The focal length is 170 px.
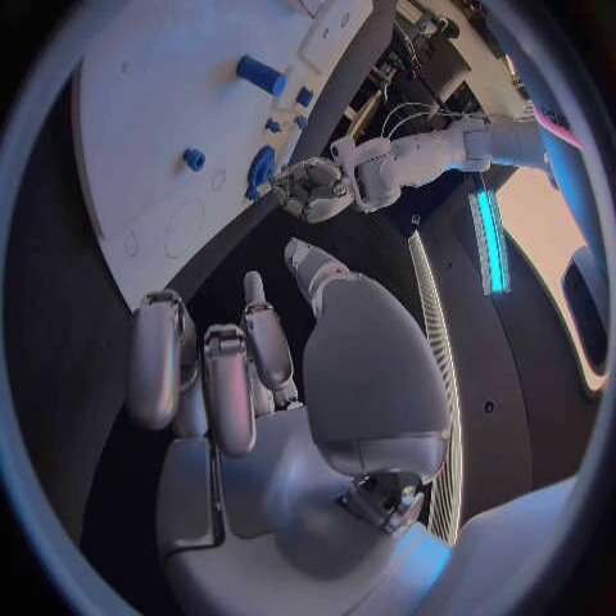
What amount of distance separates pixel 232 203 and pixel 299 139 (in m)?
0.218

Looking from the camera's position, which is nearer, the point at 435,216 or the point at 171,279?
the point at 171,279

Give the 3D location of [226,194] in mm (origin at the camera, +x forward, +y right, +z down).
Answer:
(216, -108, -131)

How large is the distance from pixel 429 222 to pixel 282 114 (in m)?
2.890

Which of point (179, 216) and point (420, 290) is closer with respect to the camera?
point (179, 216)

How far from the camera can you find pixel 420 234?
2.246m

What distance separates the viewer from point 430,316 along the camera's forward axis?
1581 millimetres

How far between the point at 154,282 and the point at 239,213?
193 mm

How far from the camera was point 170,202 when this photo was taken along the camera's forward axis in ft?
0.392

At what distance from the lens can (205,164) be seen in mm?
136

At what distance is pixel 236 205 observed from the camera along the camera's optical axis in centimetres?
27.1

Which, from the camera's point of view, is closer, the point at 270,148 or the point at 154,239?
the point at 154,239

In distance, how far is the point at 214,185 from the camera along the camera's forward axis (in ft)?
0.580

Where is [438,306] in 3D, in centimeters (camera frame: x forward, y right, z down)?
(153.2, 145.7, -2.1)

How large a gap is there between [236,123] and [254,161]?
93mm

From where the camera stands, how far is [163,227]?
0.430ft

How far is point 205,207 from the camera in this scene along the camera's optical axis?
187mm

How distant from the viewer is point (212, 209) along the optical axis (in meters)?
0.206

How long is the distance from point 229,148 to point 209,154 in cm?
3.4

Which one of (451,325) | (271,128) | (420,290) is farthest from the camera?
(420,290)

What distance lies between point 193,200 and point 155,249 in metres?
0.058

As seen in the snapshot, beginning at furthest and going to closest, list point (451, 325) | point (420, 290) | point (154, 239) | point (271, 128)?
point (420, 290)
point (451, 325)
point (271, 128)
point (154, 239)

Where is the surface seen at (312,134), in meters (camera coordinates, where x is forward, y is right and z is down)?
(0.383, 0.028, -0.379)
